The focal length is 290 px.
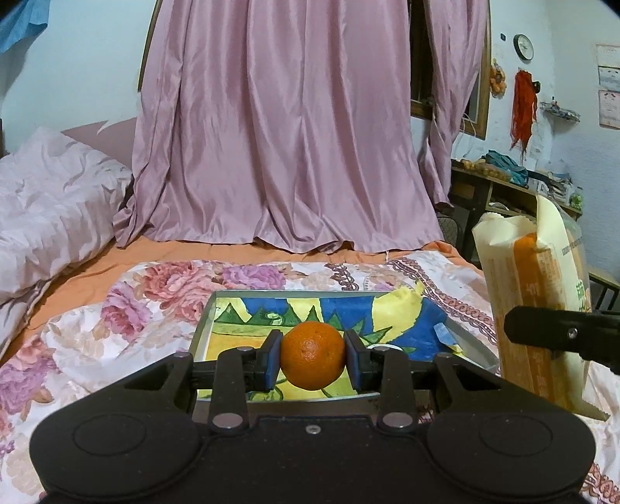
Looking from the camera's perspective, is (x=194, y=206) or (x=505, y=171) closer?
(x=194, y=206)

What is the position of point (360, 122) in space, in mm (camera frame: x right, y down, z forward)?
(170, -521, 939)

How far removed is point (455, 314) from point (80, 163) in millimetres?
1293

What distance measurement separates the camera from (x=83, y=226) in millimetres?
555

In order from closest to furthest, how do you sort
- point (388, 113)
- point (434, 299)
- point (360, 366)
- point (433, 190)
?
point (360, 366) < point (434, 299) < point (388, 113) < point (433, 190)

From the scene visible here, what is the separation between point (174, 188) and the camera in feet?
2.882

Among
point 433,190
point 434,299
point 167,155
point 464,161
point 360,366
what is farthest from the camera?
point 464,161

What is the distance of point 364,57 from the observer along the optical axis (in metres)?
0.885

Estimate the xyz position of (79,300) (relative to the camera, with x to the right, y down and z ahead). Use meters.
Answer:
(-0.479, 0.067, 0.448)

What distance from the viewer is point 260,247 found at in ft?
2.735

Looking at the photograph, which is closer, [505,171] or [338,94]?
[338,94]

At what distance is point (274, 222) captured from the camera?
87.3 cm

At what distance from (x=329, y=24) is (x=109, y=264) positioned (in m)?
1.083

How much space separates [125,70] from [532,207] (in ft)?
7.118

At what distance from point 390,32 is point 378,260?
0.992 metres

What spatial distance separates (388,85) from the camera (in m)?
0.997

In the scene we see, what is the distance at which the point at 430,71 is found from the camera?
3.742ft

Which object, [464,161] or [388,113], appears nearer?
[388,113]

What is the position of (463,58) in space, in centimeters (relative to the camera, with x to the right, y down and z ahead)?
(74.0, -102.9, 100.2)

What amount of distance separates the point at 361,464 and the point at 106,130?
56.45 inches

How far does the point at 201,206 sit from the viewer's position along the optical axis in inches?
34.61

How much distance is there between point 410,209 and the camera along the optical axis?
3.364 ft

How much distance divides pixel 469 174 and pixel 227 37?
117.0 cm
